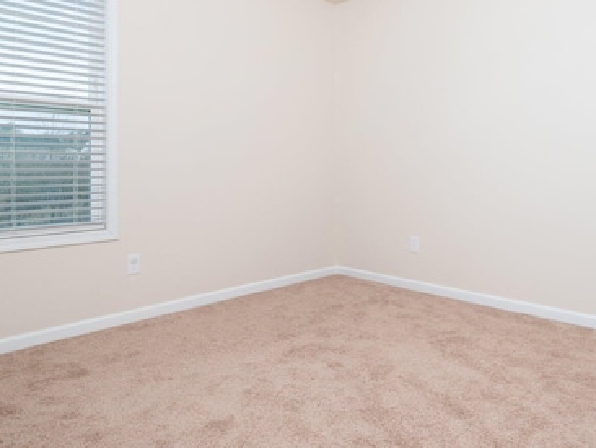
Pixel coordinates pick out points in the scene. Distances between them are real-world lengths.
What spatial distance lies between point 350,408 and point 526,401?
0.74 meters

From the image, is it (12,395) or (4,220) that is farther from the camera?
(4,220)

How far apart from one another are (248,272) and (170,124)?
4.18 feet

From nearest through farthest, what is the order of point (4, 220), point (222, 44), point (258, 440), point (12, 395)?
point (258, 440)
point (12, 395)
point (4, 220)
point (222, 44)

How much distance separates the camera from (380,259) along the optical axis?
4.08 m

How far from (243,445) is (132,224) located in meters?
1.83

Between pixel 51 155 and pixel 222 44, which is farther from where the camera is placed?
pixel 222 44

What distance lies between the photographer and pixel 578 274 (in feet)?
9.27

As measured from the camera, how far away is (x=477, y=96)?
3227 mm

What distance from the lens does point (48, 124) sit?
9.61 ft

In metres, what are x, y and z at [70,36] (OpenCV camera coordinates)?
(-1.33, -1.13, 2.95)

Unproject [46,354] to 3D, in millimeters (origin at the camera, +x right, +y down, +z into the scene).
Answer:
(-1287, 658, 2806)

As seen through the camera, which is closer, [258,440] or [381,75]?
[258,440]

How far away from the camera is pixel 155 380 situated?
95.3 inches

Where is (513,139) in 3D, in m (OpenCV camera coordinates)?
(1.48, -0.58, 3.06)

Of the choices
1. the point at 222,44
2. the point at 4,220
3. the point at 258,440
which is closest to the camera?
the point at 258,440

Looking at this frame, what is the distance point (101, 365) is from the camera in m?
2.62

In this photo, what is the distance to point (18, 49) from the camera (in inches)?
110

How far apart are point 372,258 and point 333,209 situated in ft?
1.92

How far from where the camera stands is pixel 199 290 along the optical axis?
11.8 feet

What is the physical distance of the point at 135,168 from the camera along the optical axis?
10.6 ft

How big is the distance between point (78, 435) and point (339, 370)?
3.56 feet

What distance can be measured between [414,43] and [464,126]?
823 millimetres
